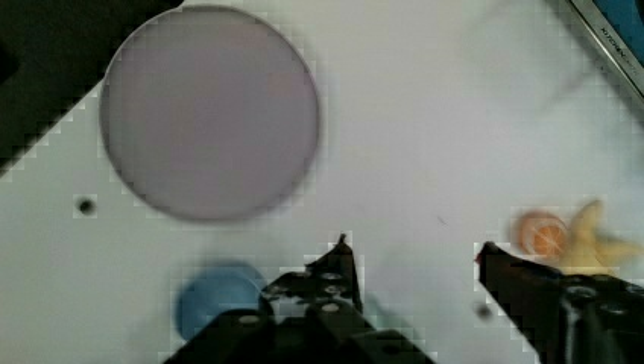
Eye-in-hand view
Prompt: what is distance of the spot at pixel (x=426, y=67) to the camera
Round it.
Response: Around 0.54 meters.

Prompt: The spot at pixel (x=6, y=21) or the grey-lilac plate near (x=208, y=114), which one's closer?
Response: The grey-lilac plate near (x=208, y=114) sits closer.

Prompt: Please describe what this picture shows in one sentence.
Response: The picture shows a white surface viewed from above, holding a round grey-lilac plate, a blue round object, an orange round item and a yellow star-shaped item, with black gripper fingers at the bottom edge.

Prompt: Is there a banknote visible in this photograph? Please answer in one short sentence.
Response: No, there is no banknote visible.

Prompt: Guess how far the spot at pixel (x=357, y=232) is from the lens. Round it.
Response: Close to 0.53 meters.

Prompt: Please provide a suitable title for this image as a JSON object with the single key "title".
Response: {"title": "Robot Gripper Above a White Surface with a Plate and Small Colourful Objects"}

